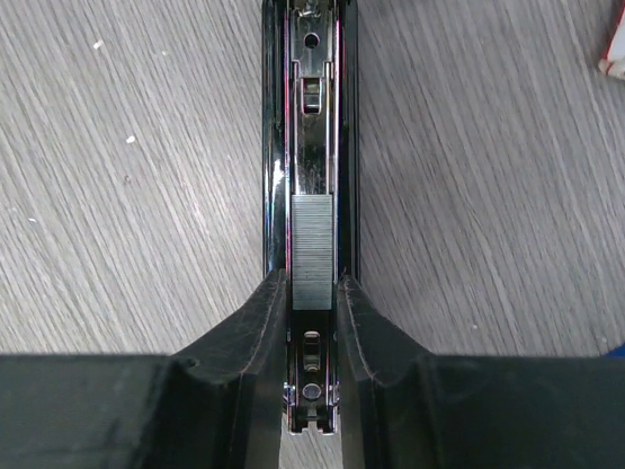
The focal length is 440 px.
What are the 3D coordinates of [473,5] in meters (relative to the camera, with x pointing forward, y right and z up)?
(0.147, 0.055, 0.078)

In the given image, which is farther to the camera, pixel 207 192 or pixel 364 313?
pixel 207 192

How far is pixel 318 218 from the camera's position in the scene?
13.0cm

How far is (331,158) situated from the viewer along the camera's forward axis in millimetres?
128

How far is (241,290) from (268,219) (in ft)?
0.146

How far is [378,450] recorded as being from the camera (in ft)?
0.177

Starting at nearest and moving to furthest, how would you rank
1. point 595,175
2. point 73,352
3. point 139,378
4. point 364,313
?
point 139,378
point 364,313
point 595,175
point 73,352

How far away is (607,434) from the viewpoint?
30 millimetres

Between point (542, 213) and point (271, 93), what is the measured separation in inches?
4.12

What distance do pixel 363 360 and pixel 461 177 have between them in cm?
10.1

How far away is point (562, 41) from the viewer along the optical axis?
0.485ft

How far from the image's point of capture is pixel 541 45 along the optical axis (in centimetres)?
14.8

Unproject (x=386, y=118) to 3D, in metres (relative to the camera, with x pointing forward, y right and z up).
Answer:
(0.155, 0.026, 0.041)

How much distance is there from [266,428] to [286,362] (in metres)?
0.055

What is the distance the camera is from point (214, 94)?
0.157m

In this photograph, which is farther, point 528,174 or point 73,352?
point 73,352

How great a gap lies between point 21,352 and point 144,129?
102 mm

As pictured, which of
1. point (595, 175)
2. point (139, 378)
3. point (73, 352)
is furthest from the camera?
point (73, 352)

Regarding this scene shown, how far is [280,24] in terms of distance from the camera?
0.407 ft

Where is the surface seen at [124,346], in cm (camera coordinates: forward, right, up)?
(17.3, -7.4, -4.4)

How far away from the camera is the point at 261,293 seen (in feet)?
0.397

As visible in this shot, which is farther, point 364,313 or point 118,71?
point 118,71

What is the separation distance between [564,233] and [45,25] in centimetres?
20.1
